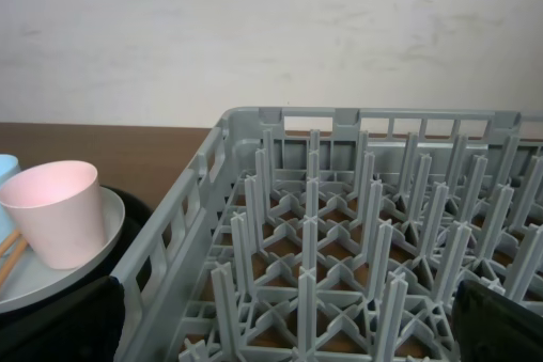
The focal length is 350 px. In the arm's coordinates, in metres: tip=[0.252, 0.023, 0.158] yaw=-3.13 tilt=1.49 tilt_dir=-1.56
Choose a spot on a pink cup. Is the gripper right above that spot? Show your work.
Pink cup: pixel (60, 238)
Going straight down, the gripper lands: below the picture
Offset right in the picture ≈ -0.202 m
Offset up in the picture ≈ 0.166 m
Picture right, in the arm's axes = (cos(yaw), sin(yaw)) = (cos(-3.13), sin(-3.13)) = (-1.000, -0.012)
Picture up, in the arm's axes = (-sin(yaw), cos(yaw)) = (0.012, -1.000)
Move = offset right * picture right + offset up * picture up = -0.202 * (-1.000, -0.012) + 0.166 * (0.012, -1.000) = (0.204, -0.164) m
Goal = tip + move = (0.252, 0.023) + (0.204, -0.164) = (0.456, -0.141) m
Distance to move = sqrt(0.204^2 + (-0.164)^2) = 0.262 m
Lined up (within 0.02 m)? 0.262 >= 0.02, so no
